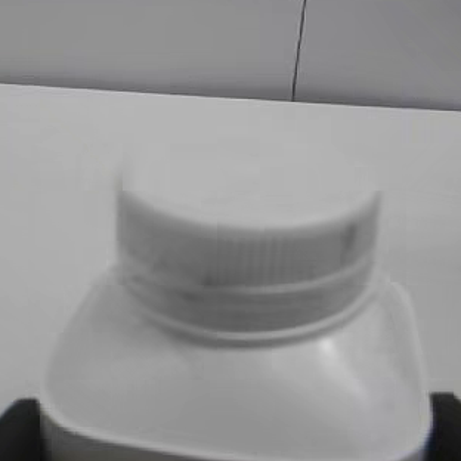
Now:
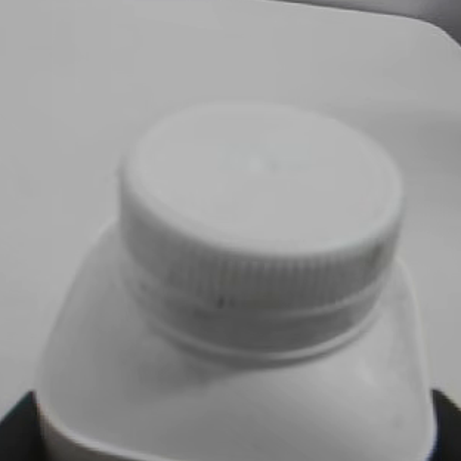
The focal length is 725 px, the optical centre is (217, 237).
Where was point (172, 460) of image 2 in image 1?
moved
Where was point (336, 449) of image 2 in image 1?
moved
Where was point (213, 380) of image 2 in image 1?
moved
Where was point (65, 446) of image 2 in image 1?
on the gripper
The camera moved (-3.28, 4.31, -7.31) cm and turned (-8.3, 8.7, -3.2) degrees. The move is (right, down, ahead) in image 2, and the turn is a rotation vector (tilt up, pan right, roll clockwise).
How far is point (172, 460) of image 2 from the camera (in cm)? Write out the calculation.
In image 1: it moved, so can't triangulate
Estimated depth ≈ 9.2 cm
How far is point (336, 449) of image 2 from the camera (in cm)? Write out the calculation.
In image 1: it moved, so can't triangulate
Estimated depth ≈ 9.3 cm
